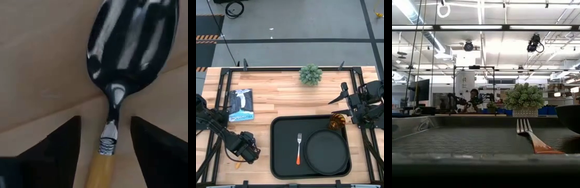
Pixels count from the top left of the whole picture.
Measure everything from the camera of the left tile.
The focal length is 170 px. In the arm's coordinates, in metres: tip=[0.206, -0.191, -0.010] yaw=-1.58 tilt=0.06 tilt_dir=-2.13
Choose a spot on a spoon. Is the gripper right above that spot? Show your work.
Spoon: pixel (130, 38)
Where the gripper would land: (108, 125)
Error right in the image ≈ 0.009 m
Error up in the image ≈ 0.054 m
Image right, in the arm's axes = (cos(yaw), sin(yaw)) = (cos(-1.58), sin(-1.58)) = (-0.009, -1.000)
Image up, in the arm's axes = (-sin(yaw), cos(yaw)) = (1.000, -0.009)
Move = error right × image right + error up × image up = 0.009 × (-0.009, -1.000) + 0.054 × (1.000, -0.009) = (0.054, -0.009) m
Target = tip + move = (0.206, -0.191) + (0.054, -0.009) = (0.260, -0.200) m
Distance to move = √(0.054² + (-0.009)²) = 0.055 m
Lined up (within 0.02 m)? 0.055 ≥ 0.02, so no
